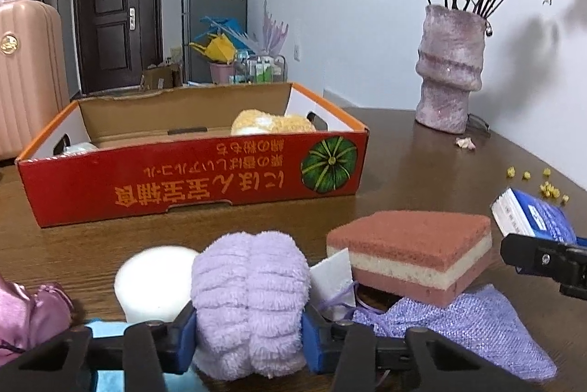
Prompt: To keep a tool well away from the pink-and-white sponge, on which side of the fluffy lilac towel roll should it wait, left or right in the image?
Response: left

Prompt: To separate the fluffy lilac towel roll from the white foam puck by inserting the gripper between them, on which side of the white foam puck does it enter in the image, left or right?
Response: right

Prompt: If the image were rotated 180 degrees, which side of the yellow plush would the pink-and-white sponge be on, right or left?
Response: left

Prompt: Which way does the pink satin pouch slide in the picture if it's pulled away from the white foam puck, right or left?
Response: left

